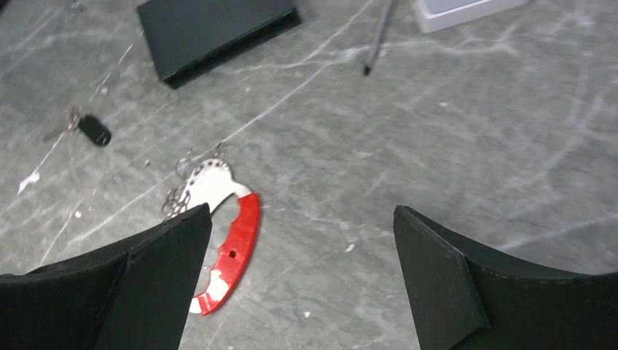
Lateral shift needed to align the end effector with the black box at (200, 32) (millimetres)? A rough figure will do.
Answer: 112mm to the left
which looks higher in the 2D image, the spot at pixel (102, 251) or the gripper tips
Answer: the gripper tips
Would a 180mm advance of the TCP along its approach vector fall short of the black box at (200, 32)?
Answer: yes
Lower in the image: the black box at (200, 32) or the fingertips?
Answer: the fingertips
